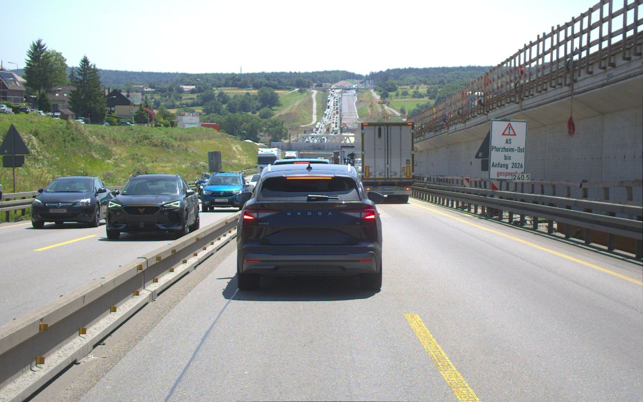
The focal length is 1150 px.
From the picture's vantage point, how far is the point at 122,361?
9263mm

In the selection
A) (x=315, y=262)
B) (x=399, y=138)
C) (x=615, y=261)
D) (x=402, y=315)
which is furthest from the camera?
(x=399, y=138)

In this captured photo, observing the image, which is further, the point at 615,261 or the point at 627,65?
the point at 627,65

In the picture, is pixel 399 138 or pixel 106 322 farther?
pixel 399 138

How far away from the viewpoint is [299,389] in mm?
8069

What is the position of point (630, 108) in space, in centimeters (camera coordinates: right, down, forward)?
(948, -269, 3498)

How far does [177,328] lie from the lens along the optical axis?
36.7 feet

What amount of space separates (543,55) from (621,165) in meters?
9.10

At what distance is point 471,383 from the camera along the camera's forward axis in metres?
8.40

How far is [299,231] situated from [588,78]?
24.9 m

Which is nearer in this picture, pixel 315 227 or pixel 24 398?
pixel 24 398

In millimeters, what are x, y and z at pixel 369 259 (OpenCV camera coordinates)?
(589, 724, 13367)

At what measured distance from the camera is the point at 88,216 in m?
32.9

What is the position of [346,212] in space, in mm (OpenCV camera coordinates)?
(319, 180, 13422)

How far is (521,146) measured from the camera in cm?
3801

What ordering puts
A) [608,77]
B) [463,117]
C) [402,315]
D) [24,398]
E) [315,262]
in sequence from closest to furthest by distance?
[24,398], [402,315], [315,262], [608,77], [463,117]

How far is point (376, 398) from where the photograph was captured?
7.77 m

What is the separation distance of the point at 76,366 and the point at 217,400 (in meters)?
1.61

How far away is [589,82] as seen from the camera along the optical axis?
118 feet

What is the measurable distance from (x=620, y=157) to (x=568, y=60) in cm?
430

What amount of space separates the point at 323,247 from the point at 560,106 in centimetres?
2980

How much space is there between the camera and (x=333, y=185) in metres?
13.7

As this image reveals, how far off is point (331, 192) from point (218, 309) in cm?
197
